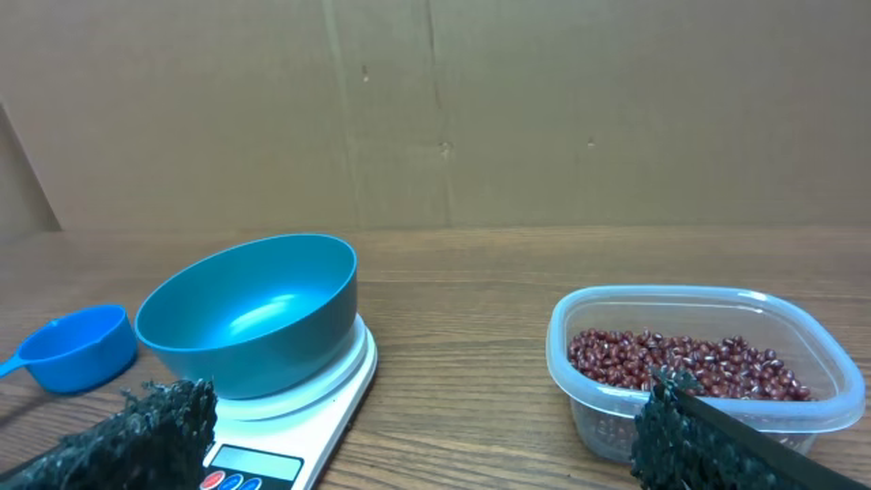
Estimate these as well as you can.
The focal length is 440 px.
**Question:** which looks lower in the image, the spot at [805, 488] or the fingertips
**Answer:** The spot at [805, 488].

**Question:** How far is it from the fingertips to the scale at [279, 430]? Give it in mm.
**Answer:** 258 millimeters.

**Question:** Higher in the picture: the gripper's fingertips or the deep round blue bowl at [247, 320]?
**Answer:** The deep round blue bowl at [247, 320].

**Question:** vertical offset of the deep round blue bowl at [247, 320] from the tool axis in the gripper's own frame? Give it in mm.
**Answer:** 161 millimeters down.

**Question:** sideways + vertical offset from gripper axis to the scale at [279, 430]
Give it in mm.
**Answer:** 108 millimeters left and 177 millimeters down.

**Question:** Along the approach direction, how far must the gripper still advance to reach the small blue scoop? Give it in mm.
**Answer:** 238 millimeters.

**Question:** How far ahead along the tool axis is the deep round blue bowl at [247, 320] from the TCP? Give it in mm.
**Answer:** 265 millimeters.

